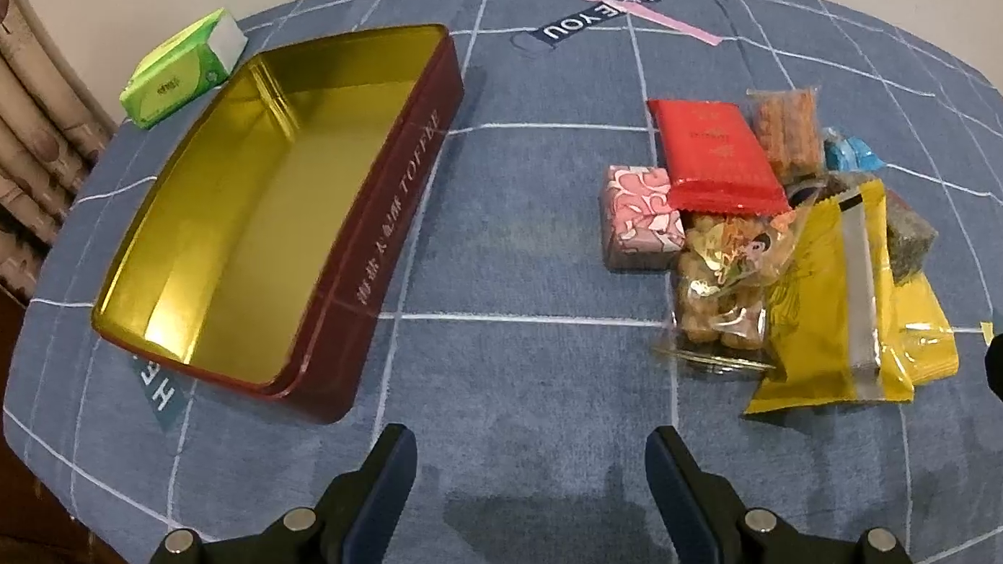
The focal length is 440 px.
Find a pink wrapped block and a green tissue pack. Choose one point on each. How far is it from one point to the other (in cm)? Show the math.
Pink wrapped block: pixel (638, 217), depth ≈ 18.7 cm
Green tissue pack: pixel (183, 74), depth ≈ 29.7 cm
Difference across the image ≈ 44.5 cm
Depth difference = 29.7 - 18.7 = 11.0 cm
Distance = √(difference across the image² + depth difference²) = √(44.5² + 11.0²) = 45.8 cm
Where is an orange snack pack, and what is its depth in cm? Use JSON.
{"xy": [787, 131], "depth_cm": 20.8}
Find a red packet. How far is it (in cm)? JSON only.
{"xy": [718, 152], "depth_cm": 20.3}
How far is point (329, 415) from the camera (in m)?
0.17
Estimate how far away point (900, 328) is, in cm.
14.0
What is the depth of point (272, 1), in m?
0.40
